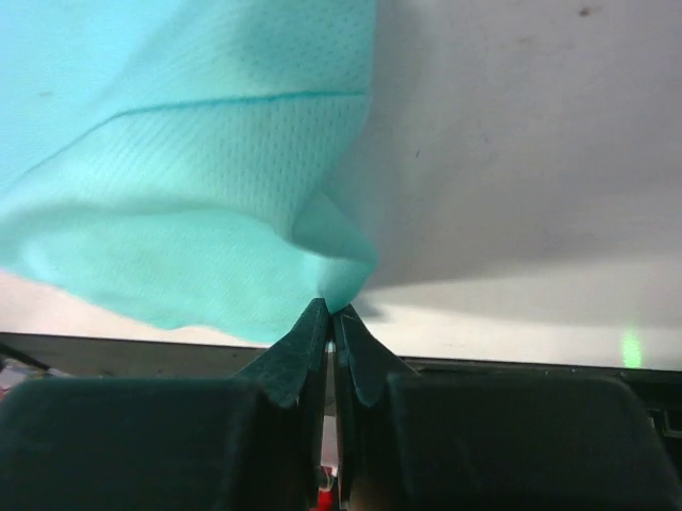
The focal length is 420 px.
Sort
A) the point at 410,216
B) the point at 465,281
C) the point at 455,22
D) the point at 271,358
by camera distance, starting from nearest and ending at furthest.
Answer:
the point at 455,22, the point at 271,358, the point at 410,216, the point at 465,281

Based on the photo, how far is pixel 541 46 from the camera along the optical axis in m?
0.07

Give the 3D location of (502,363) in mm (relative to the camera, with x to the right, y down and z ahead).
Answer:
(71, 47, 181)

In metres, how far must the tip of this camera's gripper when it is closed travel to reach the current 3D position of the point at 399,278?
0.03

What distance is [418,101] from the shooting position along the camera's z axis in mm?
80

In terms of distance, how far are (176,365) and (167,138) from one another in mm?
253

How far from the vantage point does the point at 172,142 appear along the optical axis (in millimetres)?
98

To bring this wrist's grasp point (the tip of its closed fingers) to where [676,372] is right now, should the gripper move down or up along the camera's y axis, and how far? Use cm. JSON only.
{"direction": "down", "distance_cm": 2.5}

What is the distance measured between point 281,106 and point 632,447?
79 millimetres

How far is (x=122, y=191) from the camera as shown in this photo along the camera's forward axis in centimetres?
11.3

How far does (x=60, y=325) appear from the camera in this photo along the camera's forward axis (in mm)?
295

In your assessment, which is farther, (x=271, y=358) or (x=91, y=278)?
(x=91, y=278)

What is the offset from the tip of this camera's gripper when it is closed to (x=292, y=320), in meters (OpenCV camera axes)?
(-0.016, 0.008, 0.021)

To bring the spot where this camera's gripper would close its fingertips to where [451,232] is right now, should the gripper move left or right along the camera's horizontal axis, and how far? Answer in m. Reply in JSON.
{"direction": "right", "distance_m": 0.033}

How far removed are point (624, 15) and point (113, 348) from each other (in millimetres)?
350

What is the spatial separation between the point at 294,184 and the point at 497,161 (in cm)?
4.6

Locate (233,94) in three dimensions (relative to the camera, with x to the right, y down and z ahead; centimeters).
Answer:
(-2.2, -3.3, 8.7)

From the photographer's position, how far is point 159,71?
0.09 metres

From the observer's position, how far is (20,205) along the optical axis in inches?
5.30

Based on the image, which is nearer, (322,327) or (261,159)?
(261,159)

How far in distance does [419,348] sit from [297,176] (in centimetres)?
11.6

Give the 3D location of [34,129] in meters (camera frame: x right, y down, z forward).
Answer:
(-0.082, -0.034, 0.111)

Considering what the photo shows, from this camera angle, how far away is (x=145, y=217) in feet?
0.42

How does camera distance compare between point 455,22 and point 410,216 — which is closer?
point 455,22

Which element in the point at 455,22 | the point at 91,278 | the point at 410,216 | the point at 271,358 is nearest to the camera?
the point at 455,22

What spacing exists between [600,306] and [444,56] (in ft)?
0.32

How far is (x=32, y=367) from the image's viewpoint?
17.28 inches
